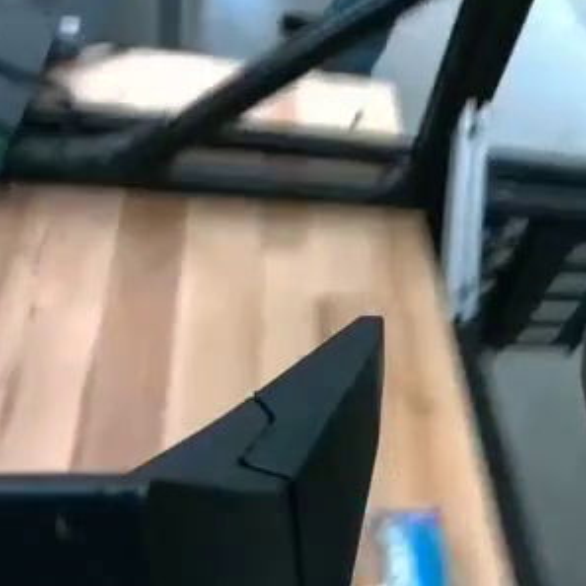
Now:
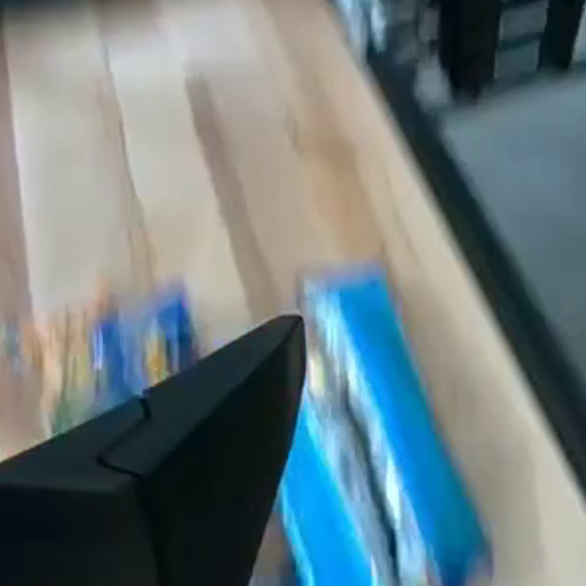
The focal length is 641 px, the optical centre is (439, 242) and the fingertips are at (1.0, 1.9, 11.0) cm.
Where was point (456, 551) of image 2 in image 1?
out of view
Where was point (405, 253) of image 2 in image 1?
[456, 506]
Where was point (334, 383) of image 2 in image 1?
out of view
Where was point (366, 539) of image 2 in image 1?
out of view
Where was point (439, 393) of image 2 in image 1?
out of view
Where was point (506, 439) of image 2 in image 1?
out of view
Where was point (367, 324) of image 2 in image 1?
[421, 556]
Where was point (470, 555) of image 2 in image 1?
out of view
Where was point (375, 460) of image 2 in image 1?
out of view
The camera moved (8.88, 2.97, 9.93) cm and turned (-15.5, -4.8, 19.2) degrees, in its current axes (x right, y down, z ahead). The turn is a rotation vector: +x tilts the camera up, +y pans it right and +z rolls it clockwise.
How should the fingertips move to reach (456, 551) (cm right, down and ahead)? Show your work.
Same point in image 1: out of view, so can't triangulate
Depth by eye ≈ 21.3 cm
Right of the camera = (x − centre x) × depth / focal length = (456 − 439) × 21.3 / 641 = 0.6 cm
Down from the camera = (y − centre y) × depth / focal length = (551 − 242) × 21.3 / 641 = 10.3 cm
From the fingertips = (right, down, depth) − fingertips = (0.6, 10.3, 21.3) − (1.0, 1.9, 11.0) = (-0.4, 8.4, 10.3) cm
Between the fingers? no
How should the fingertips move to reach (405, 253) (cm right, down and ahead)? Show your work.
Same point in image 1: (456, 506)
Lens distortion: small
With the camera's turn undone = (456, 506) rotated by (15.5, 4.8, -19.2) degrees = (560, 297)
Parallax in x = 560 − 405 = 155 px
Pixels from centre = 560 − 439 = 121 px
Depth = (focal length × move right − pixels from centre × move ahead) / parallax = (641 × 8.88 − 121 × 9.93) / 155 = (5692.08 − 1201.53) / 155 = 4490.55 / 155 = 29.0 cm
Right of the camera = (x − centre x) × depth / focal length = (405 − 439) × 29.0 / 641 = -1.5 cm
Down from the camera = (y − centre y) × depth / focal length = (253 − 242) × 29.0 / 641 = 0.5 cm
From the fingertips = (right, down, depth) − fingertips = (-1.5, 0.5, 29.0) − (1.0, 1.9, 11.0) = (-2.5, -1.4, 18.0) cm
Between the fingers? no
